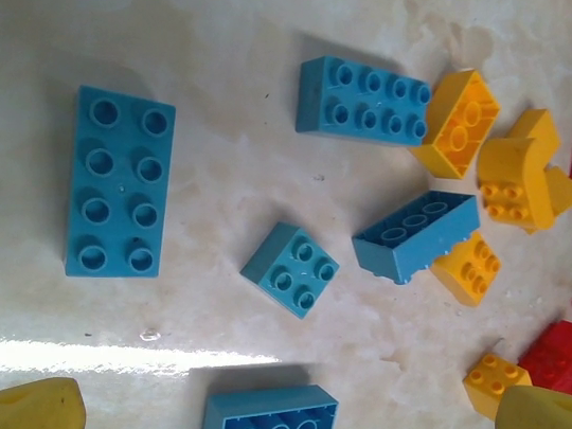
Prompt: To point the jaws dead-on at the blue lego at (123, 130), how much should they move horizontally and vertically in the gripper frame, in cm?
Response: It's 5.7 centimeters to the left and 4.7 centimeters up.

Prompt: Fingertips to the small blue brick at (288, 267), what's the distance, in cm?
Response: roughly 9.6 centimeters

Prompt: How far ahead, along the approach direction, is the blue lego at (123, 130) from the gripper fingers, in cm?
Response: That'd be 7.4 centimeters.

